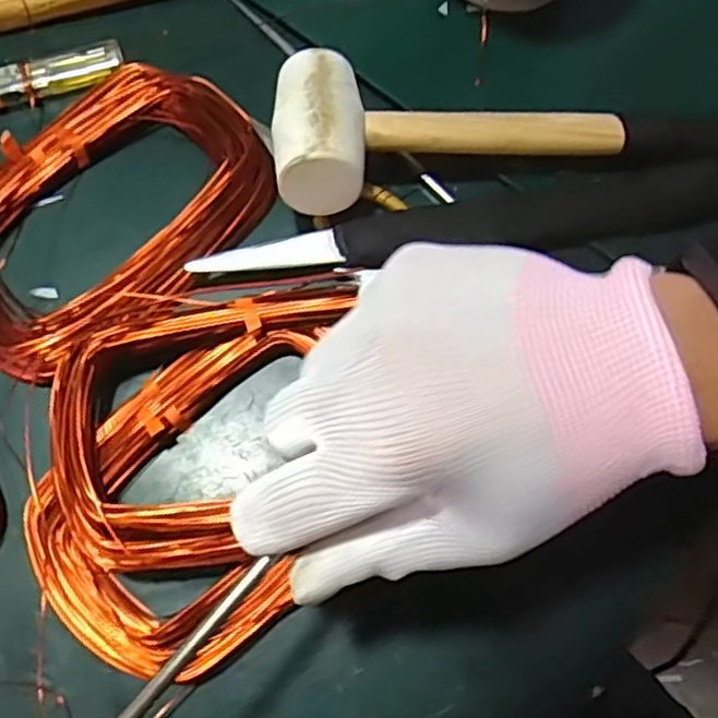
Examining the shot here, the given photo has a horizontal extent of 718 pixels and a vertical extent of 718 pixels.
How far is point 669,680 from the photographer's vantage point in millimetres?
1056

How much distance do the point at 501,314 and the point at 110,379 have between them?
0.221 m

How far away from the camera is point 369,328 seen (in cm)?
22.2

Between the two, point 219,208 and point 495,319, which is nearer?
point 495,319

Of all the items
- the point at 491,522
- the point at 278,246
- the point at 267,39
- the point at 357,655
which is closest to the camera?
the point at 491,522

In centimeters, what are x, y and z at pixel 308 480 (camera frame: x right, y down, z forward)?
(-1.4, 3.4, 20.0)

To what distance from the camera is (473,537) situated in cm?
20.6

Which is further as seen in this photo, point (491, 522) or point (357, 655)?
point (357, 655)

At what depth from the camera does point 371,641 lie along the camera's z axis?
31.8 centimetres

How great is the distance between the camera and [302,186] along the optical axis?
13.11 inches

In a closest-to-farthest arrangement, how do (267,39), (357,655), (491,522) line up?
1. (491,522)
2. (357,655)
3. (267,39)

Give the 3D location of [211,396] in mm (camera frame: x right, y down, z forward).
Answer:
(-71, 18, 341)

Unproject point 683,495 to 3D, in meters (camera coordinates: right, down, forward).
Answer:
(0.170, 0.072, 0.386)

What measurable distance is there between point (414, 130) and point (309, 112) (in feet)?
0.184

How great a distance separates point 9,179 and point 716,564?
70.4 cm

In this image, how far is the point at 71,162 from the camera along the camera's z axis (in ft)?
1.233

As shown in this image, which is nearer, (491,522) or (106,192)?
(491,522)

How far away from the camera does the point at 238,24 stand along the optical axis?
41.0 cm

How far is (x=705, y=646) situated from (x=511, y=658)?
36.61 inches

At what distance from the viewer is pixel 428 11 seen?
1.355 ft

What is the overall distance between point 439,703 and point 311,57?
0.307 m

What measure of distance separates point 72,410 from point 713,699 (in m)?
1.069

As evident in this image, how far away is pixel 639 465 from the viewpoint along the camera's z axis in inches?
8.15
